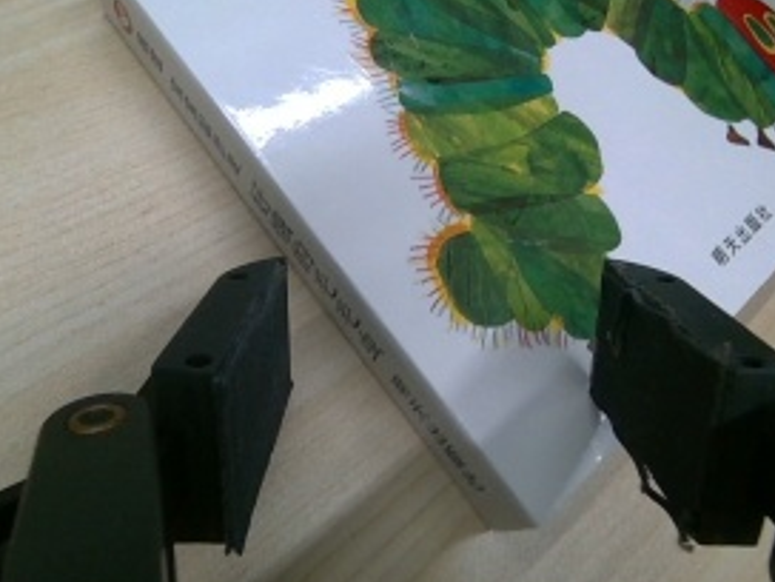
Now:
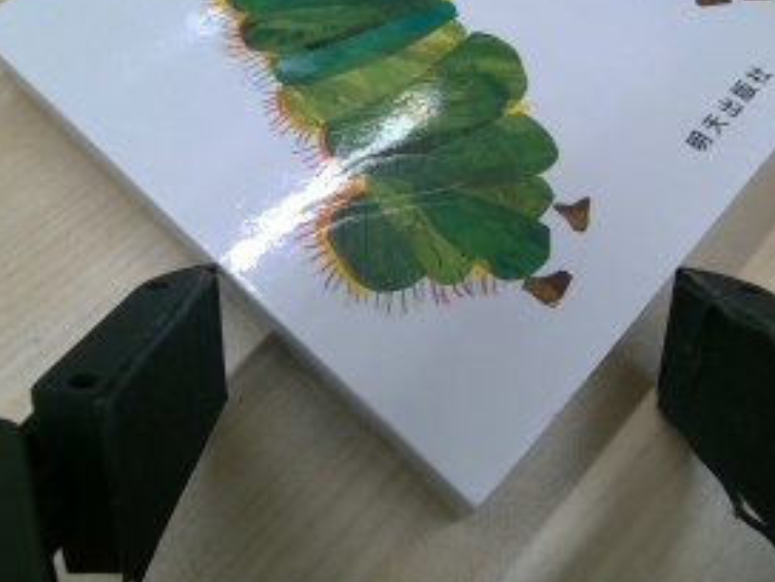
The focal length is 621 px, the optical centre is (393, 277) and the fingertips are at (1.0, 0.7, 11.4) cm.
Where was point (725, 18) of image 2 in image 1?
[744, 158]
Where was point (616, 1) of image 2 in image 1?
[671, 119]
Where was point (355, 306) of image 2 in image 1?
[455, 333]
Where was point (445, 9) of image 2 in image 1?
[543, 82]
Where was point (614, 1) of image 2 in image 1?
[670, 118]
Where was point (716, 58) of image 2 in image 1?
[736, 190]
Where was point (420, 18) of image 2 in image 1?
[523, 83]
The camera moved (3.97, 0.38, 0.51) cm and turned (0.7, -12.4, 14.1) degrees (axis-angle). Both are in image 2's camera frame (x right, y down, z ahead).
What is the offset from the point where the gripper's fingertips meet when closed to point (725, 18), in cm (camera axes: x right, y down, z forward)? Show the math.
In image 1: (744, 158)
Lens distortion: small
Without the rotation = (744, 158) rotated by (-0.7, 12.4, -14.1) degrees = (898, 35)
Shift in x = 898 − 725 = 173 px
Pixels from centre = 898 − 393 = 505 px
Depth = (focal length × move right − pixels from centre × move ahead) / shift = (621 × 3.97 − 505 × 0.51) / 173 = (2465.37 − 257.55) / 173 = 2207.82 / 173 = 12.8 cm
Right of the camera = (x − centre x) × depth / focal length = (725 − 393) × 12.8 / 621 = 6.8 cm
Down from the camera = (y − centre y) × depth / focal length = (18 − 277) × 12.8 / 621 = -5.3 cm
Offset = (right, down, depth) − fingertips = (6.8, -5.3, 12.8) − (1.0, 0.7, 11.4) = (5.8, -6.0, 1.4) cm
Between the fingers? no
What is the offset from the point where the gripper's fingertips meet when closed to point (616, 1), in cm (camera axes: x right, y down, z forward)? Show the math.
In image 1: (671, 119)
Lens distortion: small
Without the rotation = (671, 119) rotated by (-0.7, 12.4, -14.1) degrees = (795, 19)
Shift in x = 795 − 616 = 179 px
Pixels from centre = 795 − 393 = 402 px
Depth = (focal length × move right − pixels from centre × move ahead) / shift = (621 × 3.97 − 402 × 0.51) / 179 = (2465.37 − 205.02) / 179 = 2260.35 / 179 = 12.6 cm
Right of the camera = (x − centre x) × depth / focal length = (616 − 393) × 12.6 / 621 = 4.5 cm
Down from the camera = (y − centre y) × depth / focal length = (1 − 277) × 12.6 / 621 = -5.6 cm
Offset = (right, down, depth) − fingertips = (4.5, -5.6, 12.6) − (1.0, 0.7, 11.4) = (3.5, -6.3, 1.2) cm
Between the fingers? no
